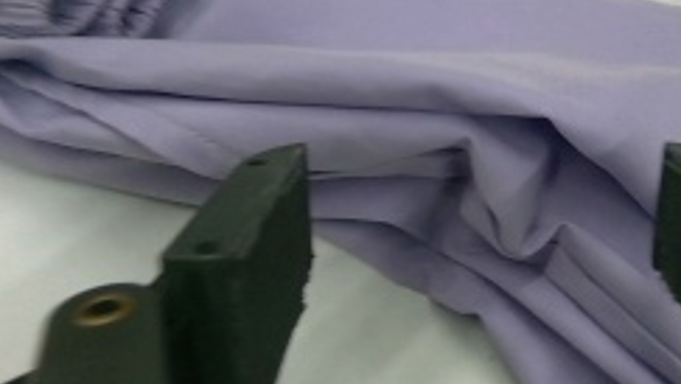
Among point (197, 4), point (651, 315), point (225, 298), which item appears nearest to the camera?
point (225, 298)

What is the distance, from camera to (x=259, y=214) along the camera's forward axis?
0.255ft

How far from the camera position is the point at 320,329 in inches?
5.75

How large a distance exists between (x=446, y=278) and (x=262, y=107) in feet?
0.189

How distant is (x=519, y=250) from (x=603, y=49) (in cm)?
7.3

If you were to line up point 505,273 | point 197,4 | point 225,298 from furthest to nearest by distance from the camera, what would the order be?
point 197,4
point 505,273
point 225,298

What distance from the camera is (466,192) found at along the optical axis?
0.146 m

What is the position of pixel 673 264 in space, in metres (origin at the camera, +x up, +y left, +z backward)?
(-0.011, -0.047, -0.081)

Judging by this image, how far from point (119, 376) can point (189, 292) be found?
0.012 meters

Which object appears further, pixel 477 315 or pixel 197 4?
pixel 197 4

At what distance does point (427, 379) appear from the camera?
0.142 meters

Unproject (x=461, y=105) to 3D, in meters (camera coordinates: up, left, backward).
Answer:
(0.017, -0.024, -0.116)

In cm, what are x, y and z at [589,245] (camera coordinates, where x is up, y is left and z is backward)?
(-1.2, -5.5, -12.9)

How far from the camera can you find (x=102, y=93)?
5.35 inches

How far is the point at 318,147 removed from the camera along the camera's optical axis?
123mm

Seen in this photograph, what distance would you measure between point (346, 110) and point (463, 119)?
0.024 metres

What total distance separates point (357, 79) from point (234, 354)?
0.060 m

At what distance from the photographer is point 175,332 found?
0.072 meters

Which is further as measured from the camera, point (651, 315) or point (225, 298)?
point (651, 315)

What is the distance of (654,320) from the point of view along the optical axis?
11.8 cm

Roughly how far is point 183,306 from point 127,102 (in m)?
0.074

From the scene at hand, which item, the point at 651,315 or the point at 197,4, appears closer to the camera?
the point at 651,315

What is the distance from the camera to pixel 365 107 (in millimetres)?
122
